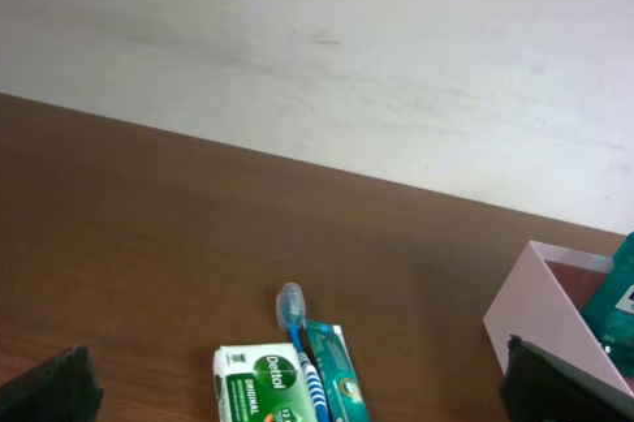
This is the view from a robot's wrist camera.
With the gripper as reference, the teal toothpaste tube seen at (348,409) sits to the right.
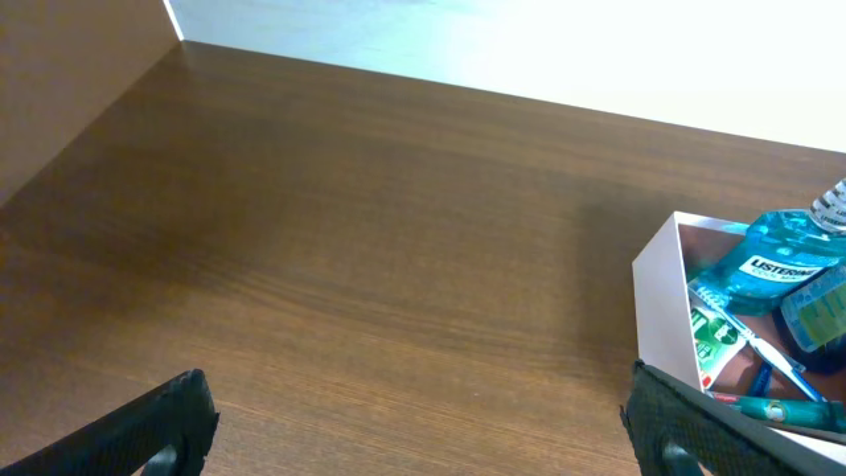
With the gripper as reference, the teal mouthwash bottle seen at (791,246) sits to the right.
